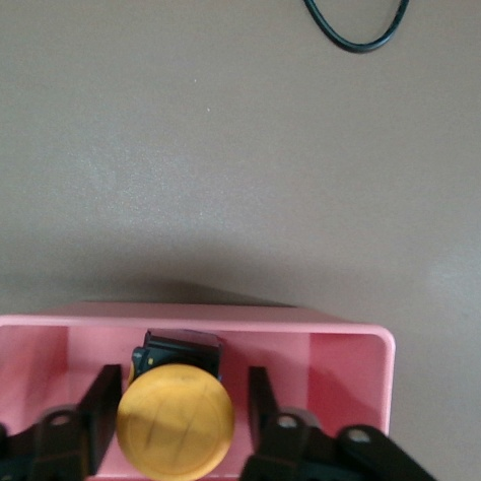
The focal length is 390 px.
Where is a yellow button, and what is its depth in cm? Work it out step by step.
Pixel: (176, 411)
Endpoints: (117, 423), (233, 423)
Size in pixels = 233 - 117 = 116 px
True size ~ 3.8 cm
Distance = focal length * true size / size in pixels = 390 * 3.8 / 116 = 12.8 cm
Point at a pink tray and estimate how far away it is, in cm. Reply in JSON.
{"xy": [329, 364], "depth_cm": 18.6}
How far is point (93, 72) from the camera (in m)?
0.197
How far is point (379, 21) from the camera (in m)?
0.206
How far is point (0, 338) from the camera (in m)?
0.134
